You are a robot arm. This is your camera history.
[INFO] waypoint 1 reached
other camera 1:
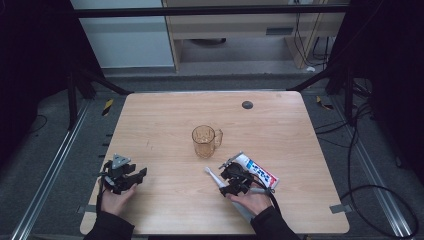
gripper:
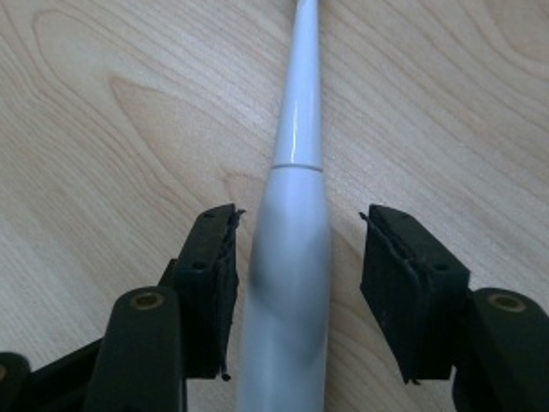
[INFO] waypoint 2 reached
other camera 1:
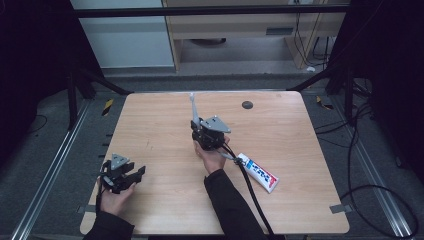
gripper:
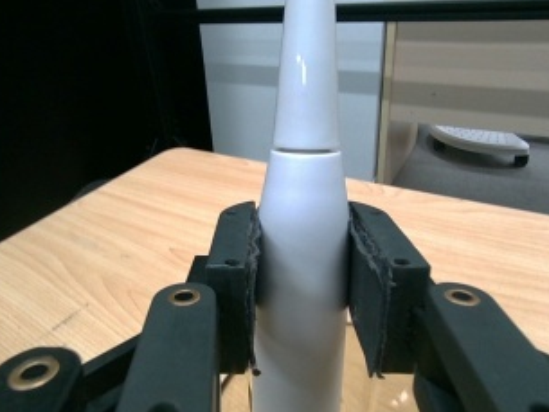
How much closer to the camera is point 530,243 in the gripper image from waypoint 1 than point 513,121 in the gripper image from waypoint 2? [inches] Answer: 41.0 in
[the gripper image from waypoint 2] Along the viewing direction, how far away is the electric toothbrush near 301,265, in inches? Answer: Roughly 3.6 in
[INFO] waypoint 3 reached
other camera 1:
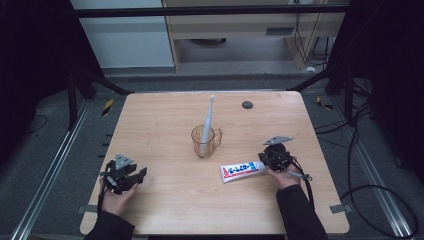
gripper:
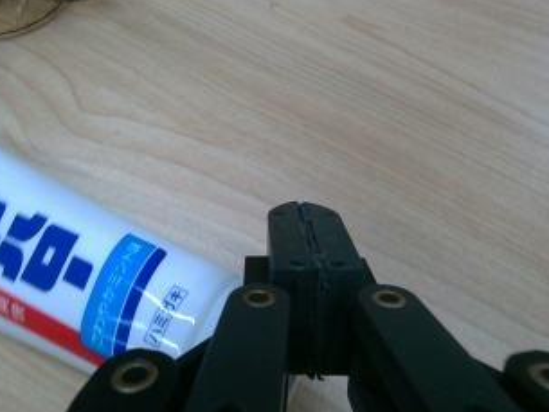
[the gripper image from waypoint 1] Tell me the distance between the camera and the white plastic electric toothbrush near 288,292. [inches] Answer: Roughly 3.4 in
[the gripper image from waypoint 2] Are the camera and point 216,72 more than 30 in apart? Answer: Yes
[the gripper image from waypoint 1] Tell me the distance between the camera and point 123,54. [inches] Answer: Roughly 5.6 in
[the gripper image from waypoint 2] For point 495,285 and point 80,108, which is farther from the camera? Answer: Point 80,108
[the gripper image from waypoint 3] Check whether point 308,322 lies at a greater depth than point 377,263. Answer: No
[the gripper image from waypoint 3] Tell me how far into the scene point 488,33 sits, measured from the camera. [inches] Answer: Roughly 7.4 in
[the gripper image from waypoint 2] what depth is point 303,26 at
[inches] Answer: Roughly 3.5 in
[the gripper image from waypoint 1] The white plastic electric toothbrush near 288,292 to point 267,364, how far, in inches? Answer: Roughly 0.6 in
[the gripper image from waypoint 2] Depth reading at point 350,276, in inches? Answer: Roughly 3.9 in
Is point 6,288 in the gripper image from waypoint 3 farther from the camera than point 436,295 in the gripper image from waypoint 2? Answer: Yes
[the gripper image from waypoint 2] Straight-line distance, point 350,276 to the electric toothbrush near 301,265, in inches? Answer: Roughly 0.6 in
